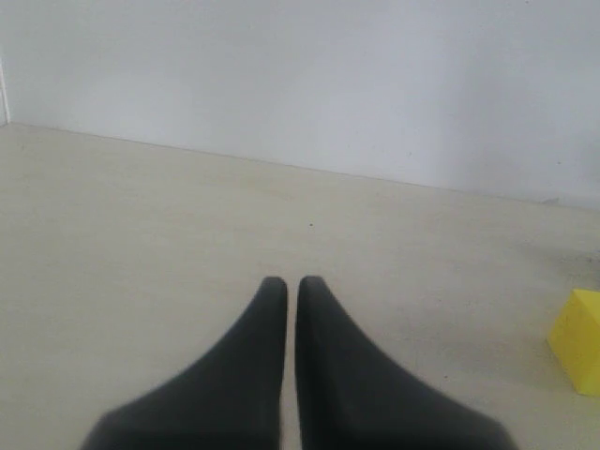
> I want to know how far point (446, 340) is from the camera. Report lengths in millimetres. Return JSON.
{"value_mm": 406}
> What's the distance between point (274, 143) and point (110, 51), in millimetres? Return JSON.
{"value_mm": 253}
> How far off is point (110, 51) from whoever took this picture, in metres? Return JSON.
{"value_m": 0.627}
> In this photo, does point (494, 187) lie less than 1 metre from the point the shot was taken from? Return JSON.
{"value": true}
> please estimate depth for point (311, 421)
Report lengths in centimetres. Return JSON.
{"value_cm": 7.7}
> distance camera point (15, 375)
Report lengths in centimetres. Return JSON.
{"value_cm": 32.1}
